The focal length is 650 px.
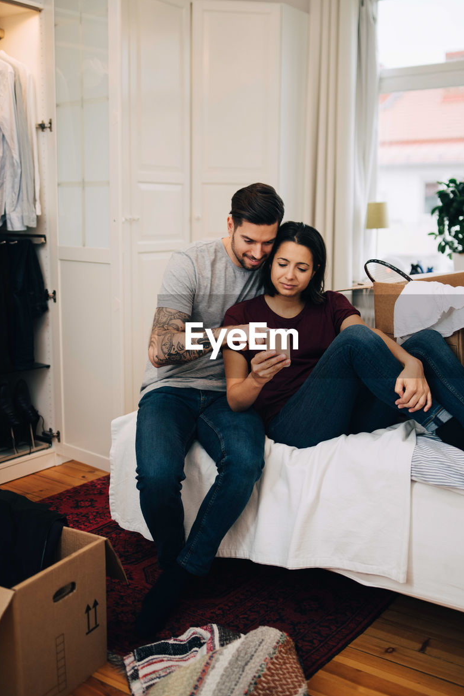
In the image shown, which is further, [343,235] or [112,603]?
[343,235]

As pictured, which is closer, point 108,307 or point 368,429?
point 368,429

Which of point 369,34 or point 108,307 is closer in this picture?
point 108,307

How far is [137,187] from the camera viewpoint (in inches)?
123

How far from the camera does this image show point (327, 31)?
3499 millimetres

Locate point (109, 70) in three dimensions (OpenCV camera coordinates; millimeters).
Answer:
(-491, -1116, 2606)

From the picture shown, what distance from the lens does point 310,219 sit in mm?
3726

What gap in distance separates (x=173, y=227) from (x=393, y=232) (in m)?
1.38

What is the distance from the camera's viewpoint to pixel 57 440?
3114mm

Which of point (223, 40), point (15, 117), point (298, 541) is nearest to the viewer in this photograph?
point (298, 541)

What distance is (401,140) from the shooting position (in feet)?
12.4

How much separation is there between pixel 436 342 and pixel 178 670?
1.06m

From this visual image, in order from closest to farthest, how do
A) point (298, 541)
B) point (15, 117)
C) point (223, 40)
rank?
point (298, 541) → point (15, 117) → point (223, 40)

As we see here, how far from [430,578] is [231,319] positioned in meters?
0.89

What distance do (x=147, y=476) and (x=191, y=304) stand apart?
1.84ft

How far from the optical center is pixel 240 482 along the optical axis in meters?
1.72

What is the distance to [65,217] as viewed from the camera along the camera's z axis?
9.69ft

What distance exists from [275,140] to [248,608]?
2.44m

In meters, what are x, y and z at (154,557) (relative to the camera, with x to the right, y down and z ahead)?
(-0.25, 0.68, 2.13)

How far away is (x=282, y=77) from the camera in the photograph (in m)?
3.41

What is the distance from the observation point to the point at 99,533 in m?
2.31

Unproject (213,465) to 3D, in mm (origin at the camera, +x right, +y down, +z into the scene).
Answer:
(-54, 337, 1879)

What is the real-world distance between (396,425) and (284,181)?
1.99m
